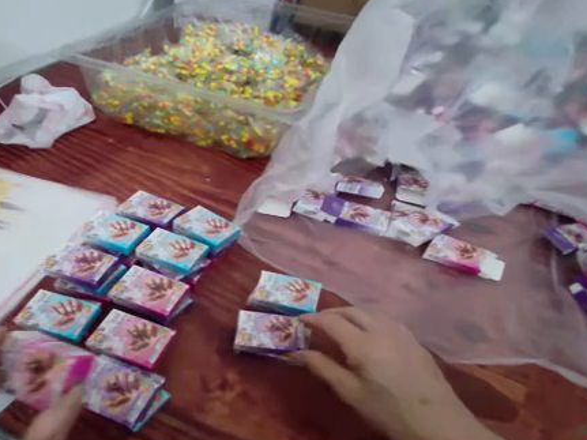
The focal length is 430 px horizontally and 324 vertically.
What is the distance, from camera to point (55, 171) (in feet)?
1.67

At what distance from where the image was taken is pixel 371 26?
52.5 centimetres

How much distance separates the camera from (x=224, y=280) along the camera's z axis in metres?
0.44

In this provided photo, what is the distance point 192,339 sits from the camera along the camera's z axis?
382 millimetres

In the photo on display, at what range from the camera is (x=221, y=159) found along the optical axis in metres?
0.59

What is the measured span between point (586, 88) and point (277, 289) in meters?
0.55

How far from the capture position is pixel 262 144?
56.4 centimetres

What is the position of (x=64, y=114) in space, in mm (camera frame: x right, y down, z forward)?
(-290, -177, 498)

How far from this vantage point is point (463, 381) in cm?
41.7

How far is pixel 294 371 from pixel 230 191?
0.954 feet

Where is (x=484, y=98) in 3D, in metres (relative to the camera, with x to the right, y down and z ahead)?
(0.245, -0.216, 0.625)

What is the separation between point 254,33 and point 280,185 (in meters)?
0.52

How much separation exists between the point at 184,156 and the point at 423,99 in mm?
355

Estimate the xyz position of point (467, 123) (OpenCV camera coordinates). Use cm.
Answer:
(22.4, -17.2, 62.7)

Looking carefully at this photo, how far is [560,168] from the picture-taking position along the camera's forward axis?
0.63m

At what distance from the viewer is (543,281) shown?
1.756ft
